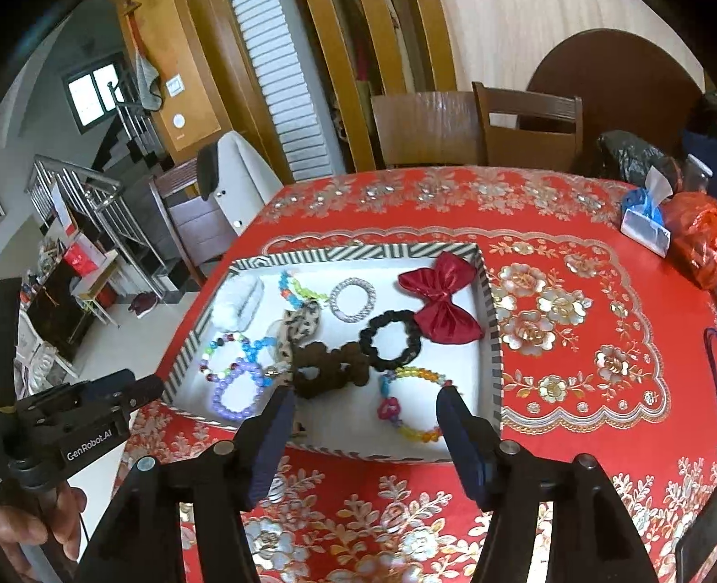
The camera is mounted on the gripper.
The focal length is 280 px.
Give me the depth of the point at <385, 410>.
220 mm
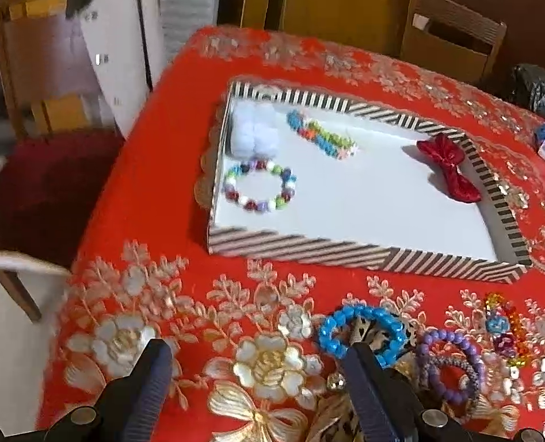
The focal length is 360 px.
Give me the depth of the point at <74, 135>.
839 mm
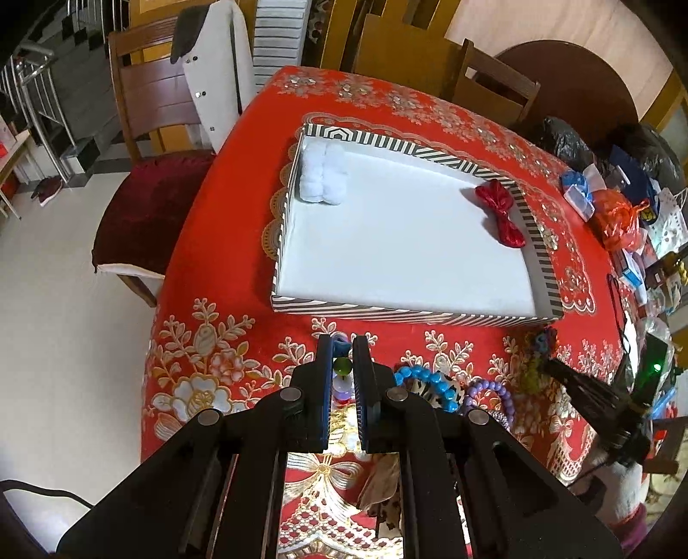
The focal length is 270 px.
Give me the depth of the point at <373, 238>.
263 mm
